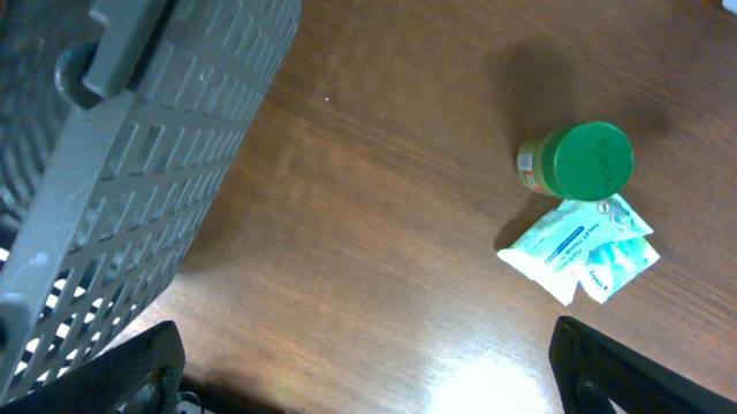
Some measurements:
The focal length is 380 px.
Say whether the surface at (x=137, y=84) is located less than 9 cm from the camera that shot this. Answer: nope
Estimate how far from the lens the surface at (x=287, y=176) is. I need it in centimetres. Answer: approximately 39.0 cm
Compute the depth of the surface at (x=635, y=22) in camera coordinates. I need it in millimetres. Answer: approximately 370 mm
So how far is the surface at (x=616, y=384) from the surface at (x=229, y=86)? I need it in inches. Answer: approximately 10.1 in
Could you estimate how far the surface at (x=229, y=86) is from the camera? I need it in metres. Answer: approximately 0.251 m
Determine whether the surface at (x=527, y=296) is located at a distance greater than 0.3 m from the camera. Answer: yep
